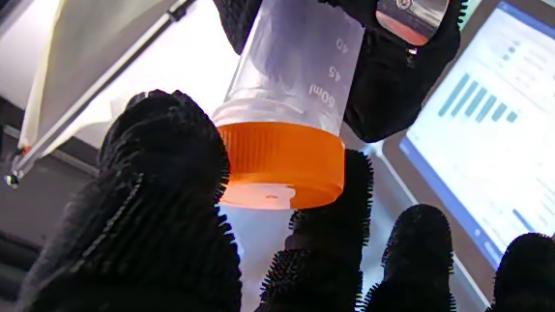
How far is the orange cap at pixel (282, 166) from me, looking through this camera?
4.9 inches.
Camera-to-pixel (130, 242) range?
2.9 inches.
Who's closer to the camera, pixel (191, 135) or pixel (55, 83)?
Pixel (191, 135).
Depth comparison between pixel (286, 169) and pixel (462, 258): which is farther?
Pixel (462, 258).
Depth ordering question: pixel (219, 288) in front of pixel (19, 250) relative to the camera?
Yes.
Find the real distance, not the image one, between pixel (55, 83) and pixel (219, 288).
69.8 inches.
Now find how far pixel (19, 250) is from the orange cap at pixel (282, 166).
110.9 inches.
